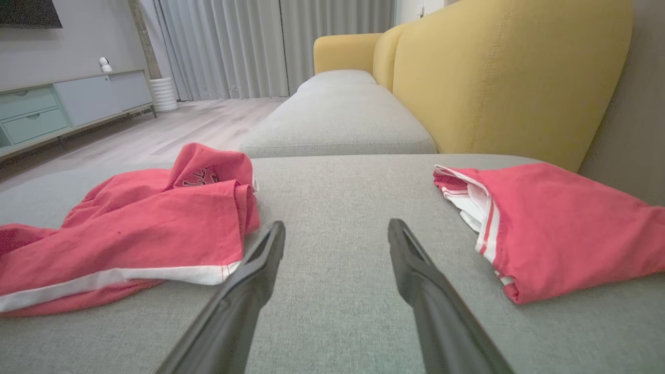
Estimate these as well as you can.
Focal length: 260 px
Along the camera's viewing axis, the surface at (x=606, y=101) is 516 mm out.
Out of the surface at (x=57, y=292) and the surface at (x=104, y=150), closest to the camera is the surface at (x=57, y=292).
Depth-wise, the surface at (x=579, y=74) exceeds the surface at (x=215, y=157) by 227 mm.
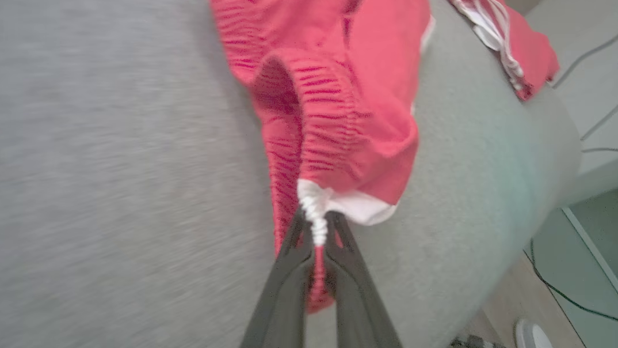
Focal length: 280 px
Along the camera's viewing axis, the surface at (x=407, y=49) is 159 mm out.
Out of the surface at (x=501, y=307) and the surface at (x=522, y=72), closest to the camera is the surface at (x=522, y=72).
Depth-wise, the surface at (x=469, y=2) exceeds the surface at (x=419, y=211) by 180 mm.
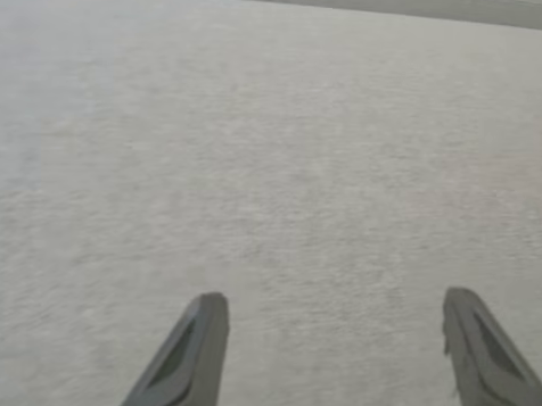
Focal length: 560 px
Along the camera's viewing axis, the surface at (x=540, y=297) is 192 mm out.
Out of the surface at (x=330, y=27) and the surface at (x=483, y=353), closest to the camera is the surface at (x=483, y=353).
